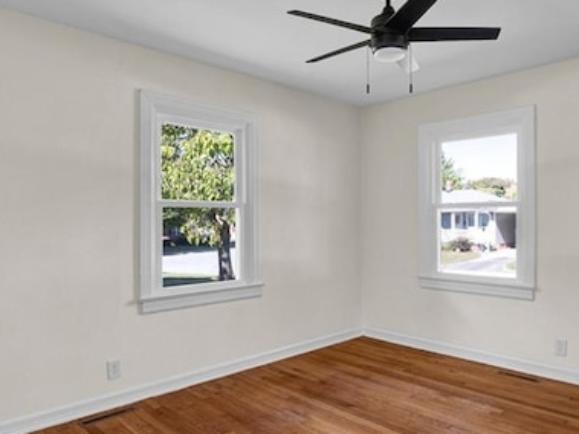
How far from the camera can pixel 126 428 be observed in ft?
10.2

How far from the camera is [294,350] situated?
4521mm

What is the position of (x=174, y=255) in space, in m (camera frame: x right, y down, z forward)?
(-0.89, 0.32, 3.89)

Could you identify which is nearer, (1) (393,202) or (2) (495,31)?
(2) (495,31)

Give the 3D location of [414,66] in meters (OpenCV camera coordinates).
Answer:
(0.78, -0.93, 2.76)

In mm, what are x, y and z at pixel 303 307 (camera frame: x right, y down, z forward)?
(161, 912, 4637)

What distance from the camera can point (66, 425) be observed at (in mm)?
3192

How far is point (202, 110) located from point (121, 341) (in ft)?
6.18

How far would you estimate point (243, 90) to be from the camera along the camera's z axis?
4214mm

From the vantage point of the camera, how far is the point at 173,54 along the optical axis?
379 centimetres

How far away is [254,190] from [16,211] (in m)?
1.77

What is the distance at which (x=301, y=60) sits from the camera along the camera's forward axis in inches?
148

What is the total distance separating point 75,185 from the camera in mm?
3355

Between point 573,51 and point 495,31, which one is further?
point 573,51

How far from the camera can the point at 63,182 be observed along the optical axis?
3307mm

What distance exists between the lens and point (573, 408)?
2930mm

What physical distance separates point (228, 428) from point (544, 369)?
101 inches

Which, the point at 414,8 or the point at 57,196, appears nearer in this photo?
the point at 414,8

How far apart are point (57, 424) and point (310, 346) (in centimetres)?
223

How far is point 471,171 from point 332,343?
2.28 meters

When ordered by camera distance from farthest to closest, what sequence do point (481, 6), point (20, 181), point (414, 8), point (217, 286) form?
point (217, 286), point (20, 181), point (481, 6), point (414, 8)

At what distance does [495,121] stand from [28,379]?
4.02 metres

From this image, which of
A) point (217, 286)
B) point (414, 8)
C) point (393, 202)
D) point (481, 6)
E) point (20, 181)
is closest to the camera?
point (414, 8)
